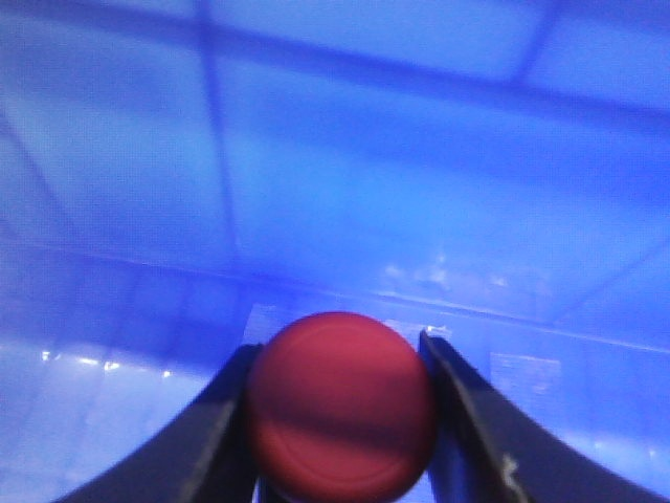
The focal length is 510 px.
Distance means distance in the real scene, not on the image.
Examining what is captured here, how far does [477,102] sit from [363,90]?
28 millimetres

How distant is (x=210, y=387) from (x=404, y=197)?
0.299 ft

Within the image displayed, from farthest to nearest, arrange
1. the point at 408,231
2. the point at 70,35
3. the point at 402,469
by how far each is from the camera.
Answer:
the point at 408,231 → the point at 70,35 → the point at 402,469

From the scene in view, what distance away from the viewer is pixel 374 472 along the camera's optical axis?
0.088 meters

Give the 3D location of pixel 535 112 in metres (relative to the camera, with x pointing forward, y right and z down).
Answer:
(0.127, 0.050, -0.031)

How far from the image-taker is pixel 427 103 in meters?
0.129

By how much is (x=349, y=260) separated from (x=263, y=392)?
110 millimetres

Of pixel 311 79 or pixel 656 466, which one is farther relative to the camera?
pixel 656 466

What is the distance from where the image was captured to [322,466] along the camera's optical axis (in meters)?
0.088

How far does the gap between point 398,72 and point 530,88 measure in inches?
1.22

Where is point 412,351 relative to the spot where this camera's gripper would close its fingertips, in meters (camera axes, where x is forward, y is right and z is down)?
(-0.013, 0.013, -0.010)

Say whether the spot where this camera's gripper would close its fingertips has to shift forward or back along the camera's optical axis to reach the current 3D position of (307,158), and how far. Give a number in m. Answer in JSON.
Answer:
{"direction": "forward", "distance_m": 0.036}

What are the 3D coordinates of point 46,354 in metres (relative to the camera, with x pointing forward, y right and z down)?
(0.201, -0.110, 0.045)

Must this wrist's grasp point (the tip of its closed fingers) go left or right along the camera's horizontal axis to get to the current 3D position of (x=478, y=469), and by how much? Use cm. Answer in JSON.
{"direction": "right", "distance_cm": 1.8}

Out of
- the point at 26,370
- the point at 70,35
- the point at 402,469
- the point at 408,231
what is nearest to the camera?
the point at 402,469

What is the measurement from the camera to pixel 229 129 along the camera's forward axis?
146 millimetres

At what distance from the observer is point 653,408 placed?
0.725 feet

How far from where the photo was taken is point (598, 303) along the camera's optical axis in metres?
0.205

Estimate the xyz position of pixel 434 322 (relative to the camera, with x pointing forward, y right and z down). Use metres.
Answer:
(0.227, 0.045, 0.036)

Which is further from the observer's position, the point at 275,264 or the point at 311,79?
the point at 275,264

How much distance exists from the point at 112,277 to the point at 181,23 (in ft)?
0.438

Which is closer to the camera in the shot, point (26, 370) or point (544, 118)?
point (544, 118)

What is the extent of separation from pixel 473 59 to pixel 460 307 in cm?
12.8

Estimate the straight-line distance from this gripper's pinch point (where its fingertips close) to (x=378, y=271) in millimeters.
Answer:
92

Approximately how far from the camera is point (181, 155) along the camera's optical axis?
15.9 centimetres

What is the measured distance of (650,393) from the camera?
0.224 meters

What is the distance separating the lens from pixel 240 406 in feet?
0.290
